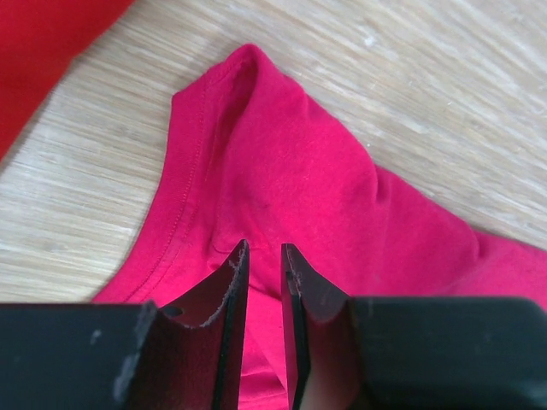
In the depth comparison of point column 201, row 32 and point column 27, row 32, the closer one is point column 27, row 32.
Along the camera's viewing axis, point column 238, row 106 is 6.4 inches out.
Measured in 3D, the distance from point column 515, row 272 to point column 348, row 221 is 6.7 inches.
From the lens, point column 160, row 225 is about 6.9 inches away.
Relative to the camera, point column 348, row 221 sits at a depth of 7.8 inches.
